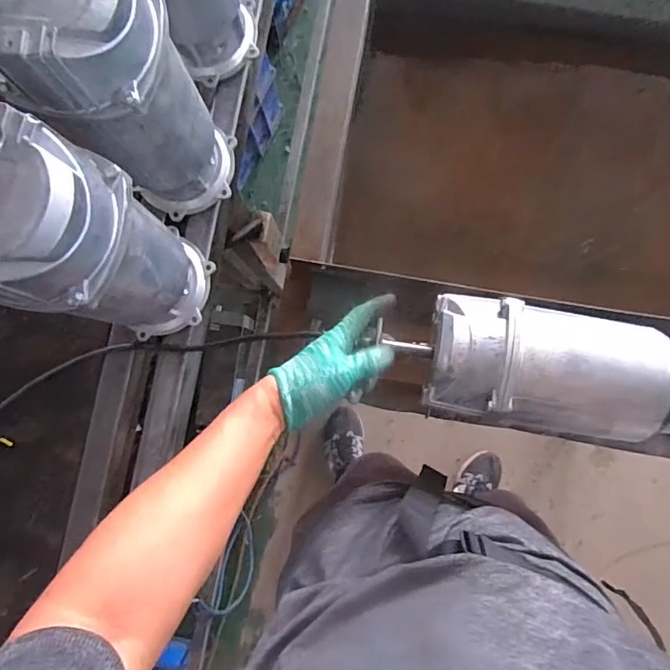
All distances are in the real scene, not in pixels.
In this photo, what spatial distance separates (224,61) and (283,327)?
34.9 centimetres

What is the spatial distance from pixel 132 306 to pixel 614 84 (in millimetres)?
718

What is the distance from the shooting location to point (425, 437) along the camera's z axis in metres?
1.385

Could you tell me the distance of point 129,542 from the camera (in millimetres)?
343

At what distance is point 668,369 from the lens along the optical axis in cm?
45.7

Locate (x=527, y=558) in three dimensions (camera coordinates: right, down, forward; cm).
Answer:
(15.6, 18.1, 38.6)

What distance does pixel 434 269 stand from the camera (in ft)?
2.836

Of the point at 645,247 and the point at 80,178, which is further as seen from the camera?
the point at 645,247

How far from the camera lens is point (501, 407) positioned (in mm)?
464

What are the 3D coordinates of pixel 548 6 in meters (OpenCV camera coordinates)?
(0.298, -0.457, 0.675)

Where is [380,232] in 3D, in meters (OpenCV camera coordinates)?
(0.081, -0.180, 0.857)

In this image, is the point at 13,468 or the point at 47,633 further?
the point at 13,468

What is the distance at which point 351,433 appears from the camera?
1.342 m

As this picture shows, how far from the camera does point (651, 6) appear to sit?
0.636m

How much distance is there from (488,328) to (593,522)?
3.672ft

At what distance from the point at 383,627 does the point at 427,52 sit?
2.508 feet

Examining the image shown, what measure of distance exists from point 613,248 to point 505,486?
810 mm

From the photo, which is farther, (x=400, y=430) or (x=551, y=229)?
(x=400, y=430)

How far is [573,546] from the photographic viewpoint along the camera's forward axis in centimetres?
128.2

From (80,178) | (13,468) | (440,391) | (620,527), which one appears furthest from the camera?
(620,527)

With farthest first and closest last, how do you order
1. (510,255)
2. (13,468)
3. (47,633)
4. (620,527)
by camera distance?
1. (620,527)
2. (510,255)
3. (13,468)
4. (47,633)

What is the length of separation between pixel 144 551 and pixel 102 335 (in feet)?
1.132

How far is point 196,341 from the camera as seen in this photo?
627mm
